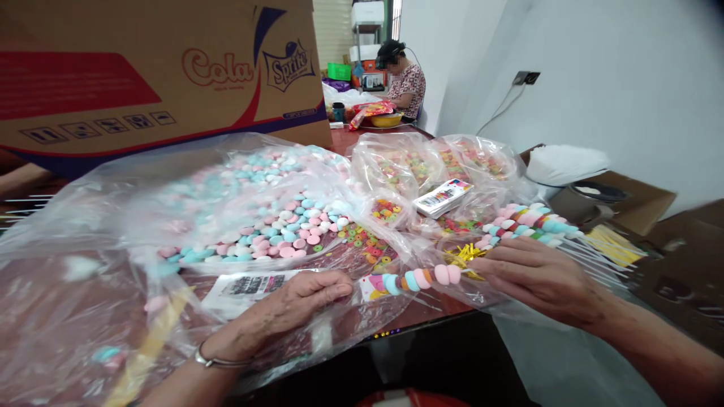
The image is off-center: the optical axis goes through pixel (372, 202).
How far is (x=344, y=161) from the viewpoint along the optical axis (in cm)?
53.3

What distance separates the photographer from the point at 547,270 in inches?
6.17

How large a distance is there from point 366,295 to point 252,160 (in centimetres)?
49.8

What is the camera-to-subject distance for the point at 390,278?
0.702 feet

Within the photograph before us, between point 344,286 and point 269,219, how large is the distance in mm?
251

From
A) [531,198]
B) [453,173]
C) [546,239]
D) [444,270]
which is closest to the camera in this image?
[444,270]

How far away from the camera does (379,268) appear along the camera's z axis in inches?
12.10

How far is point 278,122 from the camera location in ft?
1.917

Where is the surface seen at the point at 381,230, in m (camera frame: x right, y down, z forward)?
(0.017, 0.071, 0.342)

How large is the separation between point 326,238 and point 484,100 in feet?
5.926

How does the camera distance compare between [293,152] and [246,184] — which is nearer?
[246,184]

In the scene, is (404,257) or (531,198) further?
(531,198)

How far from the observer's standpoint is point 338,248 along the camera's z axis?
0.361m

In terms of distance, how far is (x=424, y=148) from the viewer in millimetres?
522

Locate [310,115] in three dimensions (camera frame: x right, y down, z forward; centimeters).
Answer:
(-23.4, -43.0, 66.3)

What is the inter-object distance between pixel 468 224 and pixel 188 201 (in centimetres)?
61.4

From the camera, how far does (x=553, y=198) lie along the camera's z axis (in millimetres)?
396

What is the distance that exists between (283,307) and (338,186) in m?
0.310

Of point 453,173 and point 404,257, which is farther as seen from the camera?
point 453,173

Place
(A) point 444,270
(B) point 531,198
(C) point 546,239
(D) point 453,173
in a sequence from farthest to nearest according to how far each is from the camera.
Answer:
(D) point 453,173 > (B) point 531,198 > (C) point 546,239 > (A) point 444,270

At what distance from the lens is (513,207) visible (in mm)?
373

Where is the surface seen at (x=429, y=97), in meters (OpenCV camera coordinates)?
(0.668, -1.673, 2.118)

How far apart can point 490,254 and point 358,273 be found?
0.700 feet
